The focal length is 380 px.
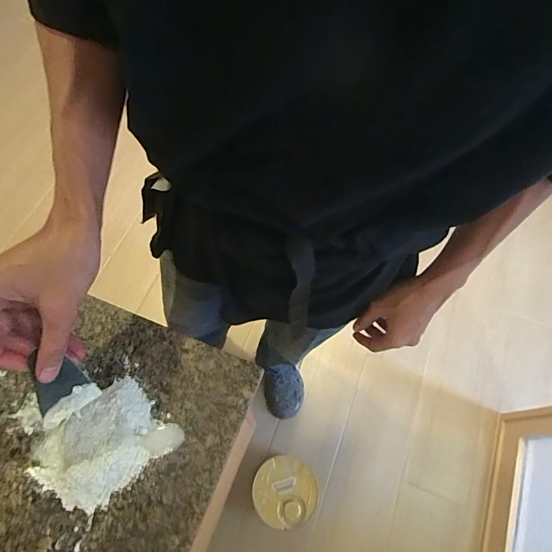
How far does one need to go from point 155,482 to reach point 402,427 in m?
1.01

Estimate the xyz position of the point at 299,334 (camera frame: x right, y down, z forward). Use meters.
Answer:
(0.034, 0.087, 0.552)

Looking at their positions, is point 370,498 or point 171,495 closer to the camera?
point 171,495

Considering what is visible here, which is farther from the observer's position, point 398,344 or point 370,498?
point 370,498

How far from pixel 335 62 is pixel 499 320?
1227mm

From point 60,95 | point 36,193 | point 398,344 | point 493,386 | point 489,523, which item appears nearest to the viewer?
point 60,95

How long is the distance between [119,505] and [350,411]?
38.36 inches

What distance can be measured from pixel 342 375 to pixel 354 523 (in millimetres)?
412

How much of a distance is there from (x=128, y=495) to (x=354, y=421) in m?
0.97

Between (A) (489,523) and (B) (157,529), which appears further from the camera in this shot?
(A) (489,523)

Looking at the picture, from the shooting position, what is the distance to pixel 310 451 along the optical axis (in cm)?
112.0

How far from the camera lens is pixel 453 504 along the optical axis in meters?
1.07

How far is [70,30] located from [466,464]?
132.7 cm

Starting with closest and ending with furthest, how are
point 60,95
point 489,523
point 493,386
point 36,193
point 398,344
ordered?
point 60,95
point 398,344
point 489,523
point 493,386
point 36,193

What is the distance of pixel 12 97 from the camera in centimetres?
168.2

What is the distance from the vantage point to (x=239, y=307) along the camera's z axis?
50.4cm

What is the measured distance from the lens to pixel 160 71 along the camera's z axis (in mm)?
335

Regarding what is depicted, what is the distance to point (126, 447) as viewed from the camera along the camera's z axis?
13.21 inches

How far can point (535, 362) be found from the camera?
121.7cm

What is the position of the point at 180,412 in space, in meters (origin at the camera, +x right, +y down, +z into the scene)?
(-0.092, 0.131, 0.358)

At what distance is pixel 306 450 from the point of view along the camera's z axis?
1118mm

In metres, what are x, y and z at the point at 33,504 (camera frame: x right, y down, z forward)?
(-0.211, 0.199, 0.322)

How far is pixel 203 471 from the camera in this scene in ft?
1.10
